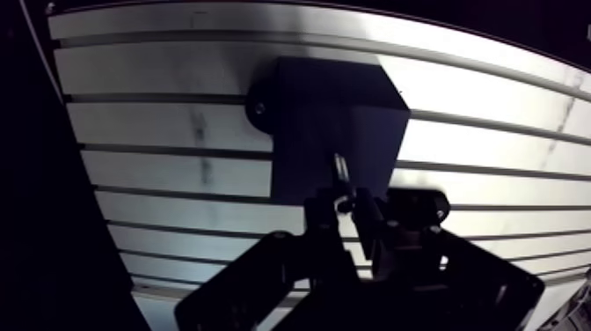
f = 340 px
camera to the dark block at (334, 106) distance pls
Roughly is fine.

173 mm.

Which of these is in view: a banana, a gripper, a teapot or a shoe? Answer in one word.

Gripper

dist the surface at (449, 33) to the dark block at (334, 106)? Roughly is fine.

121 mm.

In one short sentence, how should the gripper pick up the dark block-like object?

Line the jaws up on opposite sides of it and close them gently.

Can you tell how far the surface at (179, 23) is from the camera? Roughly is fine.

211 mm.

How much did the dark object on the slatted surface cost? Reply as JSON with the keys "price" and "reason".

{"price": null, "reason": "The photo doesn't show what it cost."}

What distance is the point at (419, 204) from the camera at? Roughly is fine.

296 mm.

